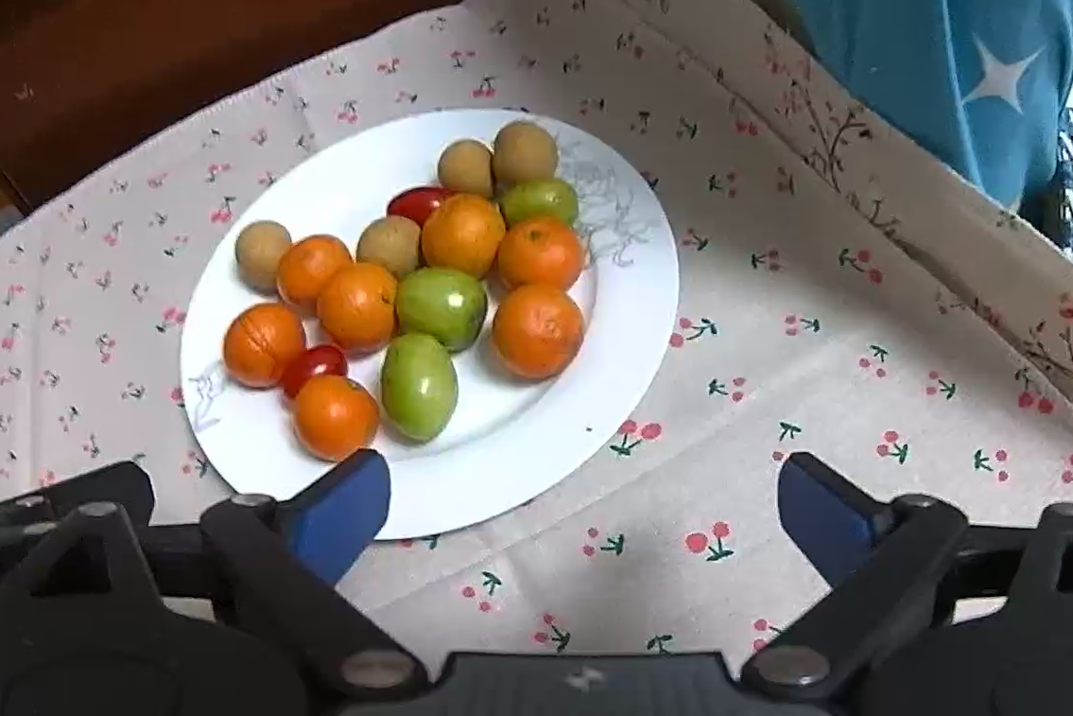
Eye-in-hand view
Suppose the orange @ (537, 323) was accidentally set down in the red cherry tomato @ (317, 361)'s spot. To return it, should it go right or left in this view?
Right
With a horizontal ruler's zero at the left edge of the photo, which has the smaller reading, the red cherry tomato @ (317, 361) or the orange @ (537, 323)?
The red cherry tomato
